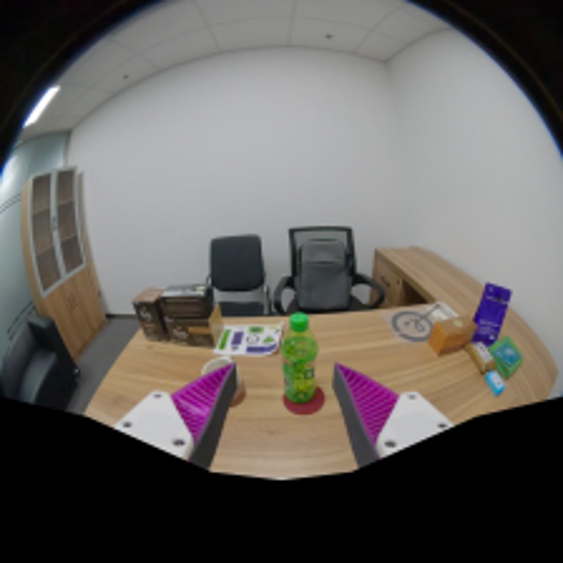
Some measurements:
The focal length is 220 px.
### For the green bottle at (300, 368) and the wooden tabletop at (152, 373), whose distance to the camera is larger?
the wooden tabletop

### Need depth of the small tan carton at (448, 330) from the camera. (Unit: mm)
443 millimetres

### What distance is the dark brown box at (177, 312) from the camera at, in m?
0.541 metres

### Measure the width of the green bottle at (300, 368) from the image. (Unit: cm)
5.6 centimetres

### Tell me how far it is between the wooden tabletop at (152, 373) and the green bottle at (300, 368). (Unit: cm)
40.8 centimetres

